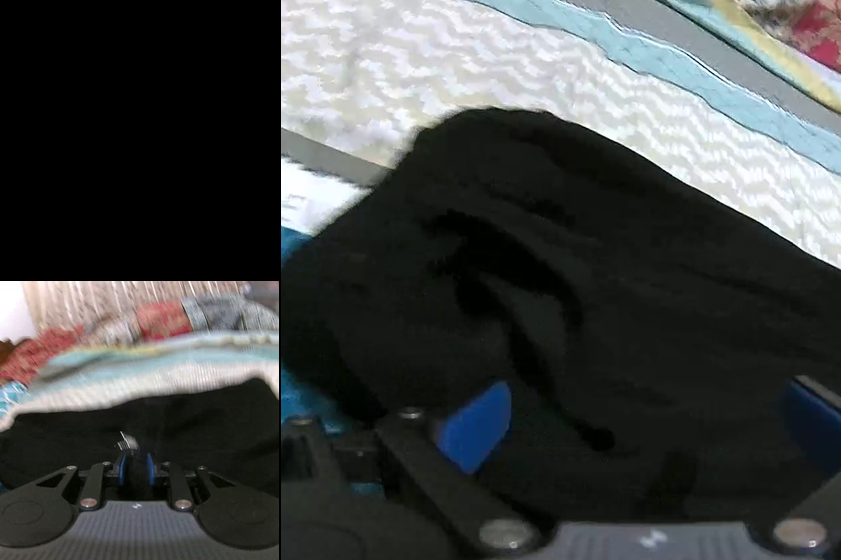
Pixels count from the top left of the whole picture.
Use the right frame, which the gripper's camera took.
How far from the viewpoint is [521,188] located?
22.3 cm

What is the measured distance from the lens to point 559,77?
1.295 feet

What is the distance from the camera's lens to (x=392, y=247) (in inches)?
6.91

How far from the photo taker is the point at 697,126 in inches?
16.90

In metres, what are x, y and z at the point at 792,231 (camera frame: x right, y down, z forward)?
(0.187, -0.040, 0.374)

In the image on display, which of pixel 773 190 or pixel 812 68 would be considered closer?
pixel 773 190

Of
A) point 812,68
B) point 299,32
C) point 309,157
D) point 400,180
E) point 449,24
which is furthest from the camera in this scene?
point 812,68

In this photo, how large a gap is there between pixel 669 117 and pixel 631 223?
0.21 m

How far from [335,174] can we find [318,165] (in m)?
0.01

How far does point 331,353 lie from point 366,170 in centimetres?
14.3

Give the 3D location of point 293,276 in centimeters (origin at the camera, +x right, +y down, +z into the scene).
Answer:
(-9.7, -0.1, 16.2)

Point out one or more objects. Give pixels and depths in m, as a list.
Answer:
- bed [440, 76]: 0.341 m

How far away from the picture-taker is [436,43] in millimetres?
371

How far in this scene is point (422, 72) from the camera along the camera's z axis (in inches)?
13.37

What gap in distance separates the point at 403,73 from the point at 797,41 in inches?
23.73

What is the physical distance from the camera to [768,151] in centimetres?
44.7

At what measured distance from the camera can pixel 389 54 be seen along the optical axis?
0.34 metres
